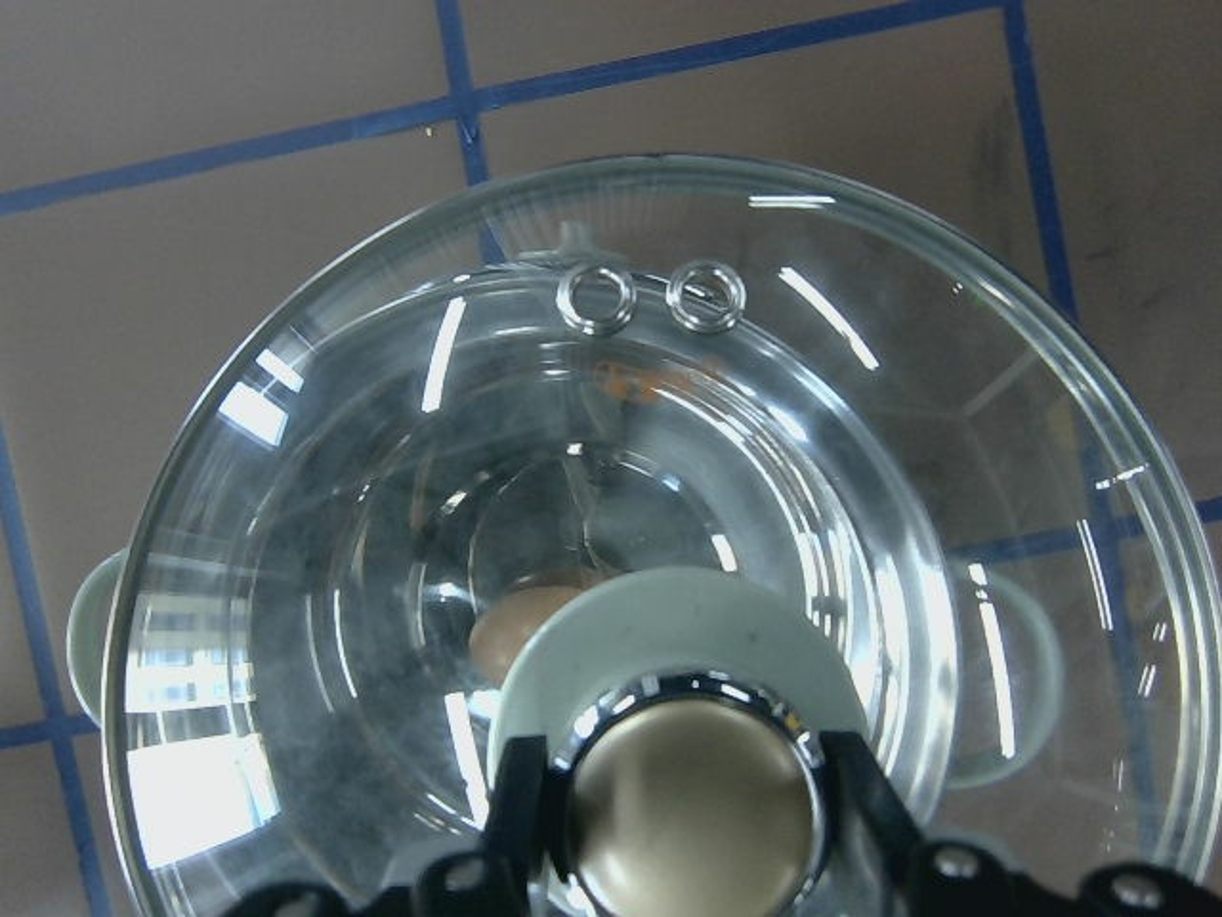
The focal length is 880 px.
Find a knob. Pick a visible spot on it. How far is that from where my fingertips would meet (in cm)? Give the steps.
Where the fingertips would meet: pixel (682, 784), depth ≈ 16.0 cm
Knob: pixel (697, 801), depth ≈ 13.7 cm
Forward = object depth - fingertip depth = 13.7 - 16.0 = -2.3 cm
Right of the fingertips ≈ 0.1 cm
Down from the fingertips ≈ -0.6 cm
Distance = √(forward² + right² + down²) = √((-2.3)² + 0.1² + (-0.6)²) = 2.4 cm
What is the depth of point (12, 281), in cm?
39.1
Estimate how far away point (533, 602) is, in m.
0.281
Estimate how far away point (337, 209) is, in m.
0.387
